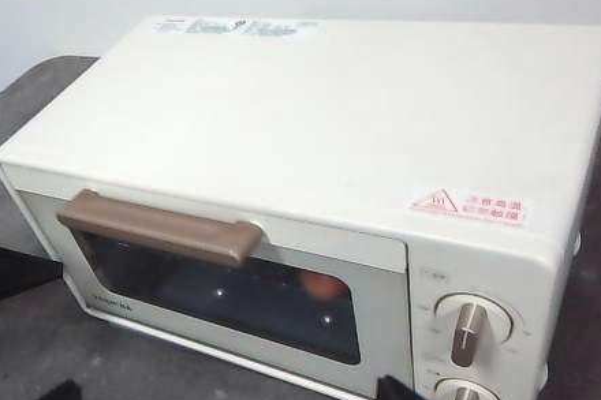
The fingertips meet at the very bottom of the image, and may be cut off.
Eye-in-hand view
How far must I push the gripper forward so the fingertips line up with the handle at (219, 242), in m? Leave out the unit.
0.209
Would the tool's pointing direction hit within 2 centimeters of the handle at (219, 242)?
no
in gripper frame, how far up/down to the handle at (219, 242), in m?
0.044 down
